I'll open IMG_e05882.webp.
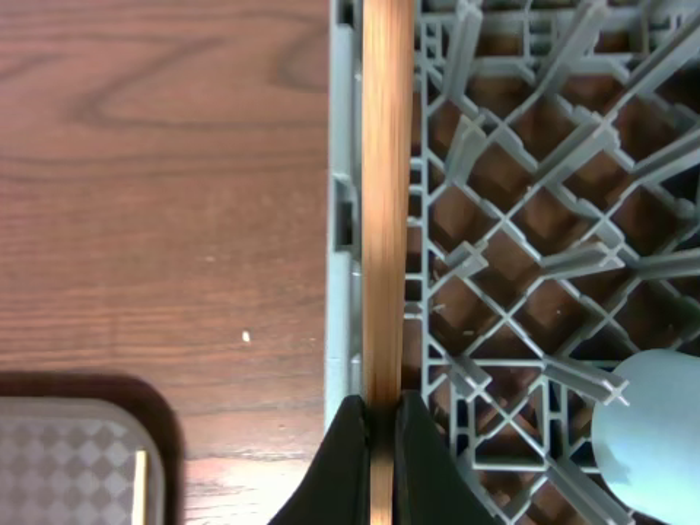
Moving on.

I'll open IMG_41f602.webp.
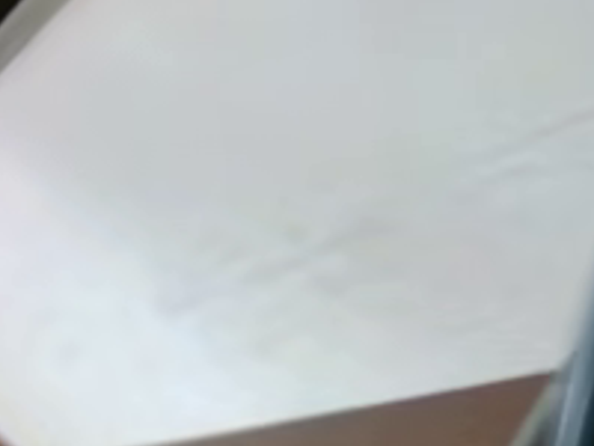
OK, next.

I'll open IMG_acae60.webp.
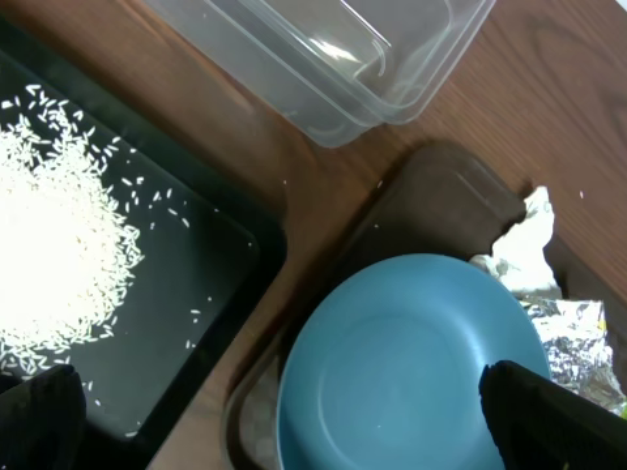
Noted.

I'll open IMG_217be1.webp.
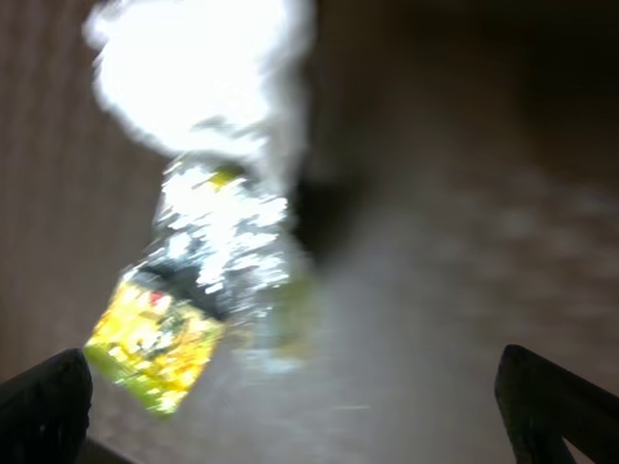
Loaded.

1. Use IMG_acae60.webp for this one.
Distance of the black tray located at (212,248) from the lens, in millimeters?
Maybe 286mm.
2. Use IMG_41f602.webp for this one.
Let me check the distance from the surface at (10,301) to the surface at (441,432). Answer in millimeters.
Just about 527mm.
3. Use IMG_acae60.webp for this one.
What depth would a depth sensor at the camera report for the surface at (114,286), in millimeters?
Maybe 262mm.
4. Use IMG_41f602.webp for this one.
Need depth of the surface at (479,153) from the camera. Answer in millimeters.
Its depth is about 522mm.
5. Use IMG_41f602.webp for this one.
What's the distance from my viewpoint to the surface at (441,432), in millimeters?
It's 654mm away.
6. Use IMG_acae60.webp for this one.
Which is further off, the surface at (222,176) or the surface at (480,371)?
Looks like the surface at (480,371).
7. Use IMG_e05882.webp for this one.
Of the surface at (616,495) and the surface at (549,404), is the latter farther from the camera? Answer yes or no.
yes
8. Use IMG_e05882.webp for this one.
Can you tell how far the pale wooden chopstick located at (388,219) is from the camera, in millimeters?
It's 76mm away.
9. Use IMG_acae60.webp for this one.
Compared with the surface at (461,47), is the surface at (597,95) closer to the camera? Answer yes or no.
no
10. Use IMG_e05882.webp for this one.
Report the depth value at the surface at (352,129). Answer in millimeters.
Close to 191mm.
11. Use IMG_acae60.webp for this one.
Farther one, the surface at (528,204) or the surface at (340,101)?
That would be the surface at (528,204).
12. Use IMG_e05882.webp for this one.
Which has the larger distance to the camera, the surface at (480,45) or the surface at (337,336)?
The surface at (480,45) sits farther back.
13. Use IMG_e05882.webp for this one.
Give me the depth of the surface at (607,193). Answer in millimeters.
Close to 265mm.
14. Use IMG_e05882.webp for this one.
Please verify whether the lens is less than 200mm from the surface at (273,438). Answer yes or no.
no
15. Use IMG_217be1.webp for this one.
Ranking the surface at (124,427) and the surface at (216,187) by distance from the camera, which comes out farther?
The more distant is the surface at (124,427).
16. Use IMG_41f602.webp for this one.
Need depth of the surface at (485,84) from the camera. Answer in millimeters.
I'd estimate 489mm.
